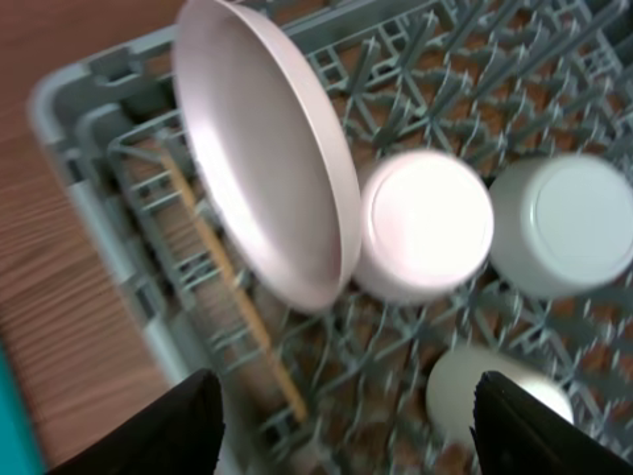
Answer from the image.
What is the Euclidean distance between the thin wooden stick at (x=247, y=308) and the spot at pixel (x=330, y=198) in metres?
0.192 metres
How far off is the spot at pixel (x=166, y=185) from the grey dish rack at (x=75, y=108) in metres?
0.087 metres
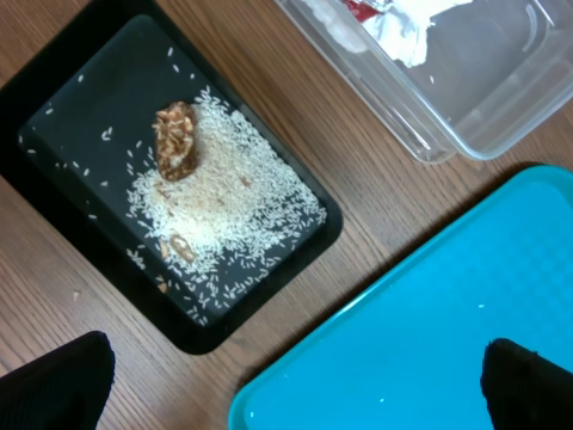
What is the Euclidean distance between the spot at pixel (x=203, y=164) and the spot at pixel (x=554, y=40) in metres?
0.339 metres
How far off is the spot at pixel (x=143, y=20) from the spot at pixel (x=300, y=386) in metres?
0.366 metres
